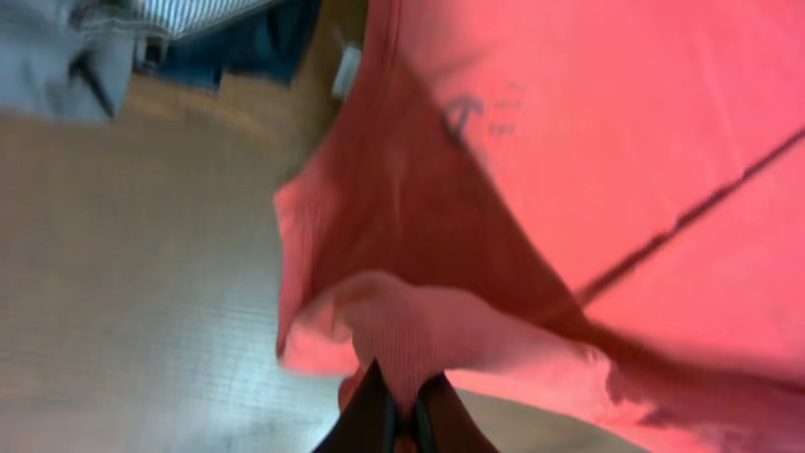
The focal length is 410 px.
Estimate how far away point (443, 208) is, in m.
0.299
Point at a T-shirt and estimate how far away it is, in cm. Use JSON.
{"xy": [541, 213], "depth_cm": 30.9}
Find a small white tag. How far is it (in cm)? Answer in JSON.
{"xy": [350, 61], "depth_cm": 27.2}
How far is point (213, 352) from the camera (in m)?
0.261
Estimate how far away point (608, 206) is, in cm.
32.1
